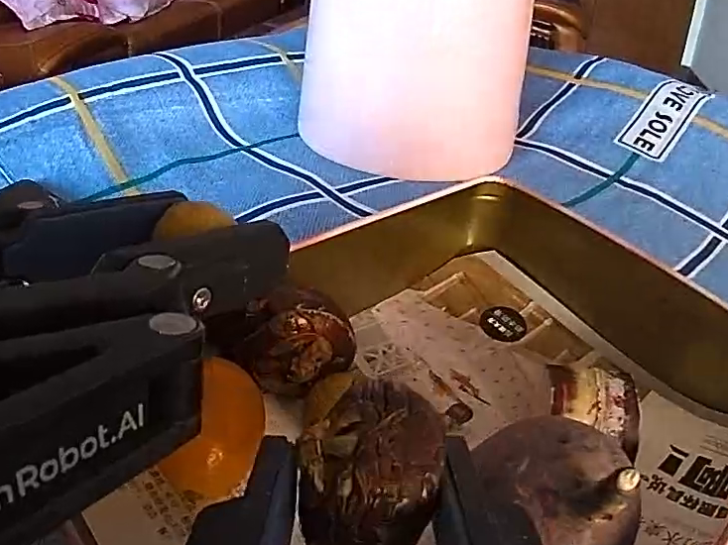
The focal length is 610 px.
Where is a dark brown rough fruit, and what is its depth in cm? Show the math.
Position in the image: (375, 457)
Opposite edges: (302, 472), (438, 481)
Apparent span = sqrt((438 - 302)**2 + (481 - 472)**2) = 136 px
Actual span ~ 2.3 cm
Distance = focal length * actual span / apparent span = 610 * 2.3 / 136 = 10.3 cm
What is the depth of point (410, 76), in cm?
30.6
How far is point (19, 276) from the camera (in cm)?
12.7
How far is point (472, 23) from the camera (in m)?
0.29
